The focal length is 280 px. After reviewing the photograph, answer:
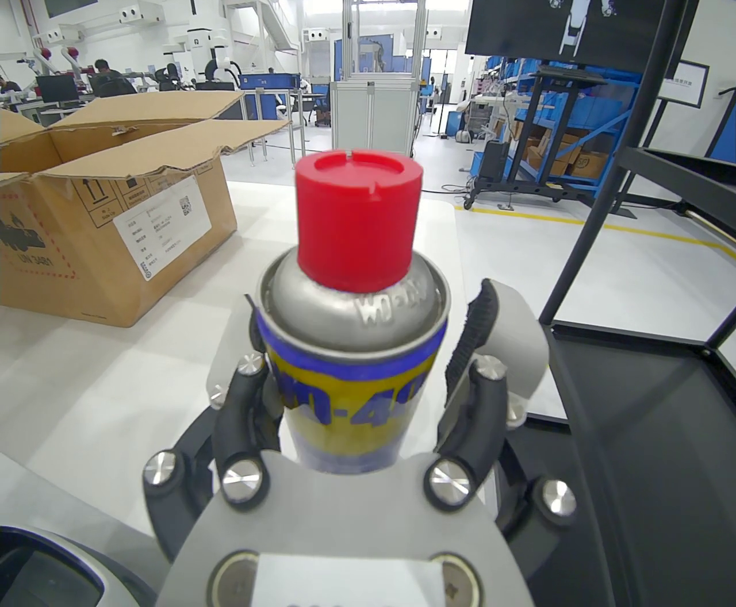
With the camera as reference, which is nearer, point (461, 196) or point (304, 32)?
point (461, 196)

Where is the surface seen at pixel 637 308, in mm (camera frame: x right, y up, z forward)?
(1411, -70, 1295)

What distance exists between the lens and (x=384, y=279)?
7.6 centimetres

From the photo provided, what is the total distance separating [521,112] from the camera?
101.87 inches

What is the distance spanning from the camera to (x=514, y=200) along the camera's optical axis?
247.0 centimetres

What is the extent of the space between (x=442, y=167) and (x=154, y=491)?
12.254 ft

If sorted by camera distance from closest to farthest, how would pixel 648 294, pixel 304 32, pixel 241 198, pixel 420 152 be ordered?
pixel 241 198 < pixel 648 294 < pixel 420 152 < pixel 304 32

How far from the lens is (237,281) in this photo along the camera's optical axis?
344 millimetres

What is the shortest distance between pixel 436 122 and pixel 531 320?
20.264 ft

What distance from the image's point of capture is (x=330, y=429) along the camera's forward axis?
0.10 m

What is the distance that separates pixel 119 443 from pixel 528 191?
2917 mm

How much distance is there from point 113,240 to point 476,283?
4.792ft

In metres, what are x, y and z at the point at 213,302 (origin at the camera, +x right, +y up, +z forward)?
(-0.172, -0.008, 0.314)

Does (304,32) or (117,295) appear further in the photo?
(304,32)

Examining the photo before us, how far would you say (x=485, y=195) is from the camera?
2.55 meters

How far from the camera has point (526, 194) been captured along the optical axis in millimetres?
2540

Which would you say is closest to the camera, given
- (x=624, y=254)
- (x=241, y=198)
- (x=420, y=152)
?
(x=241, y=198)

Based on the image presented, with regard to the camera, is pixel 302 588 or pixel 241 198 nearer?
pixel 302 588

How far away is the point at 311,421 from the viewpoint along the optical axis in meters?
0.10

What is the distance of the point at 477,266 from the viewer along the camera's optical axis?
1.57 metres

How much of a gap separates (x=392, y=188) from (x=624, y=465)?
1.777ft

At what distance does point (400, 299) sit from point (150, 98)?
596mm

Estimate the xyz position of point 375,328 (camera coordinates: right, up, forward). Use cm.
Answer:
(0.4, -0.9, 7.6)
